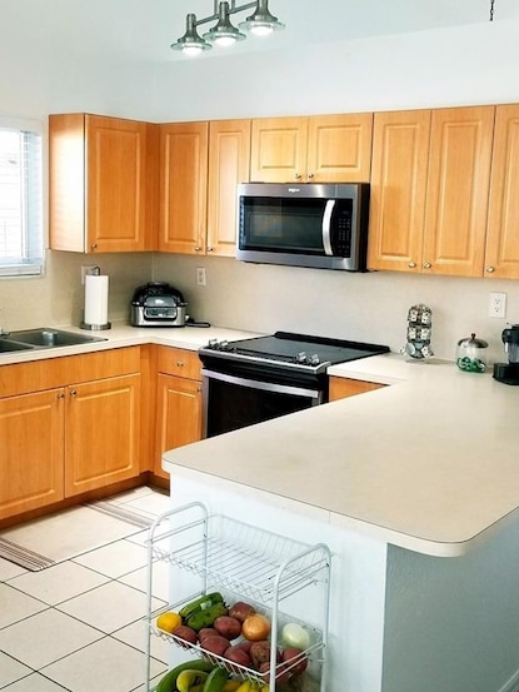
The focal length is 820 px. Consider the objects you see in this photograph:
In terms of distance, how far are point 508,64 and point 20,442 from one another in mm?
2881

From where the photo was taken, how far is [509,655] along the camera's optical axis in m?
2.76

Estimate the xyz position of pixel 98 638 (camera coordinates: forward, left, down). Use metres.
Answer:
(3.08, 0.60, 1.09)

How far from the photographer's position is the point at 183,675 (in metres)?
2.11

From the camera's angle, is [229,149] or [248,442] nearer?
[248,442]

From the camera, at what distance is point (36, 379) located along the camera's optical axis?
4018 millimetres

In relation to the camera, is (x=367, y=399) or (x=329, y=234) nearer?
(x=367, y=399)

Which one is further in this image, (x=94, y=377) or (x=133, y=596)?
(x=94, y=377)

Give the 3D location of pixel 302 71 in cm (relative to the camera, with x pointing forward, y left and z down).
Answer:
(445, -23, -148)

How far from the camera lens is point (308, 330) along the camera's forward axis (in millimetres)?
4648

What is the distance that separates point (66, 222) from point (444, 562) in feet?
10.1

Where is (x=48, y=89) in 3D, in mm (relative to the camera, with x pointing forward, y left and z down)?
(4536, 1175, -1425)

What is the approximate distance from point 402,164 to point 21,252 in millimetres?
2151

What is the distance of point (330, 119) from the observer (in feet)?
13.5

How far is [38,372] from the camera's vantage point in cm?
402

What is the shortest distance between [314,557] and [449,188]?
2.19 metres

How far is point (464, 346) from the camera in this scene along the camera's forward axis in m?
3.91

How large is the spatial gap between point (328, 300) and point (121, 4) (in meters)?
2.14

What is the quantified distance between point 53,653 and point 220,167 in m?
2.71

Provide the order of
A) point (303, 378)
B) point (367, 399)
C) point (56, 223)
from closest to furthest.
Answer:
point (367, 399) < point (303, 378) < point (56, 223)

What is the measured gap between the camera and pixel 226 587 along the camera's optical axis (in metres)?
2.25

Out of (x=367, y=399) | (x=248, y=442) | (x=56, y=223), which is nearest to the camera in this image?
(x=248, y=442)

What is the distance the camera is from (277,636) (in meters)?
2.04
